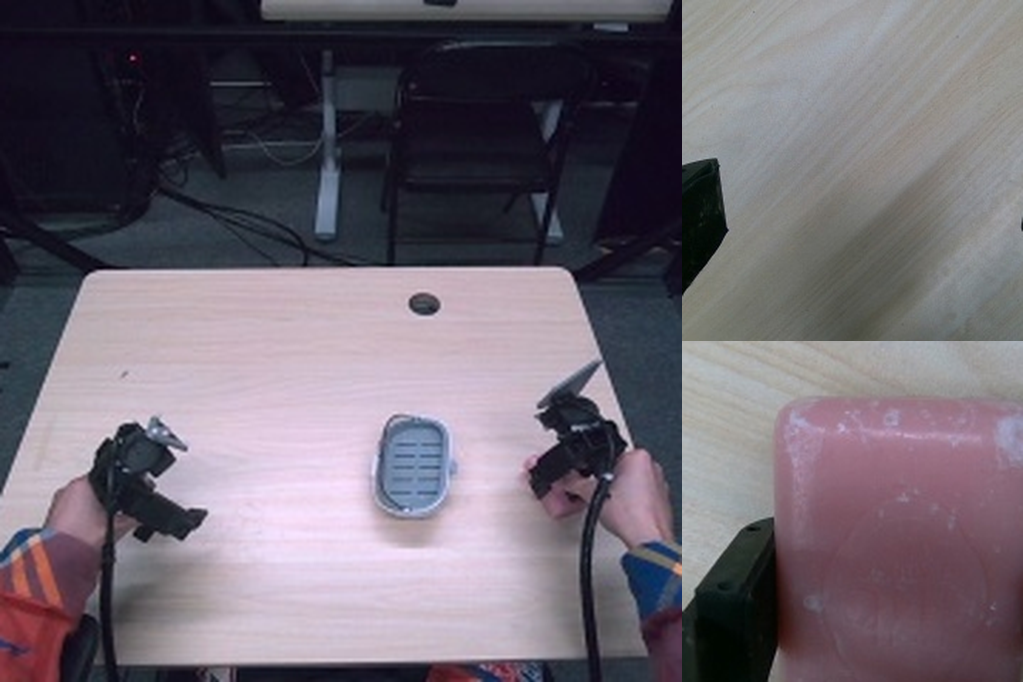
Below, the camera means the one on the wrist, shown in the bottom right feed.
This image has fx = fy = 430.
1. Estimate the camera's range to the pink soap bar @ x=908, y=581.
7.8 cm
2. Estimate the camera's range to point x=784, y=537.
8.1 cm
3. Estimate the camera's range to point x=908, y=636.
8.0 cm
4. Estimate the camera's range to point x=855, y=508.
7.6 cm
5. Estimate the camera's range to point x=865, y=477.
7.5 cm
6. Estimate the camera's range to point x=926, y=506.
7.5 cm
